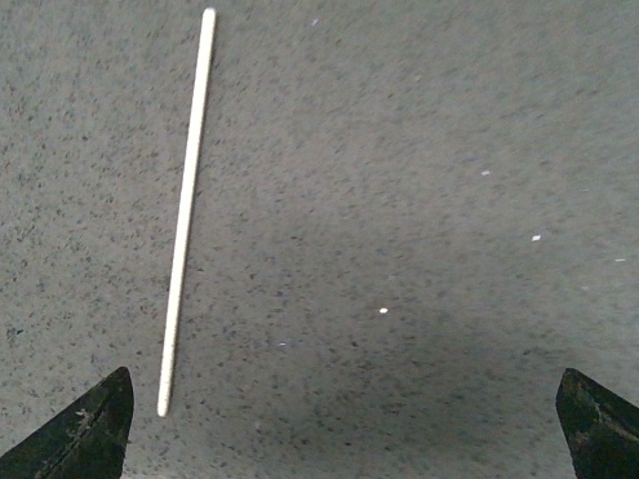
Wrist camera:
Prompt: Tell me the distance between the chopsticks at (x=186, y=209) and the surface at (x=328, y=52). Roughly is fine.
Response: Approximately 128 millimetres

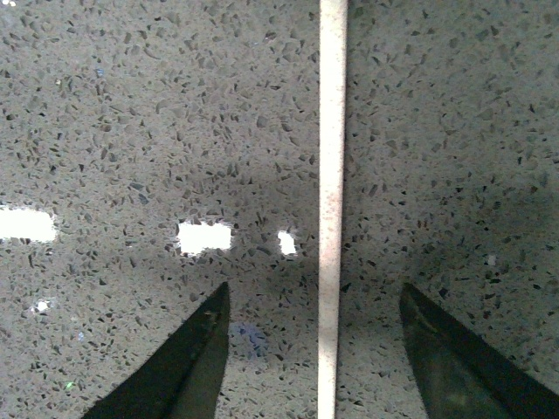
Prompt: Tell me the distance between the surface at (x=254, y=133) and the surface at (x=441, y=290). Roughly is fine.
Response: Approximately 73 millimetres

